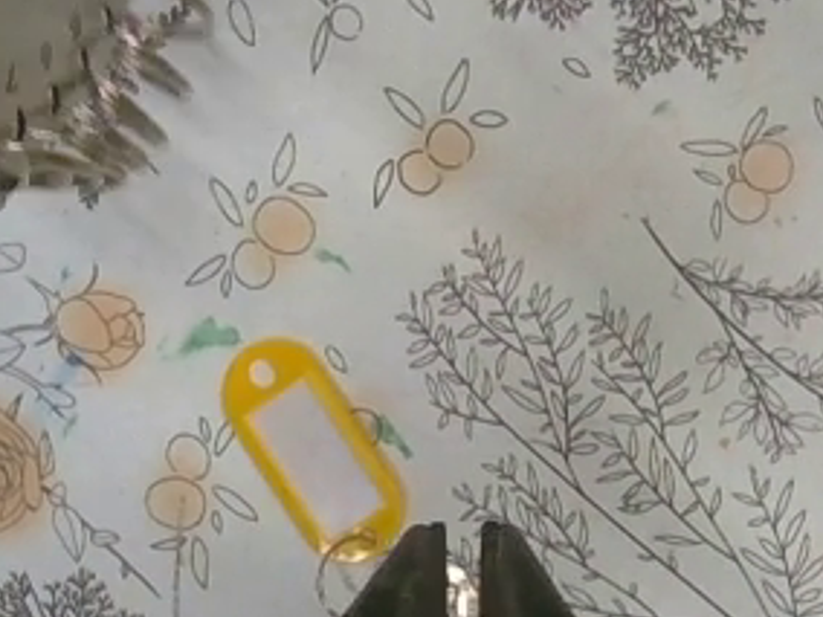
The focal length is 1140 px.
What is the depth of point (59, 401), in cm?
23.5
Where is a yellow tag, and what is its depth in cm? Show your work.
Position in the image: (291, 421)
Opposite edges: (268, 480), (358, 422)
Span in pixels = sqrt((358 - 268)^2 + (480 - 422)^2) = 107 px
Actual span ≈ 2.2 cm
Depth = focal length * actual span / span in pixels = 1140 * 2.2 / 107 = 23.4 cm
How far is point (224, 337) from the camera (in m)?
0.230
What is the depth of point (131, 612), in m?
0.237
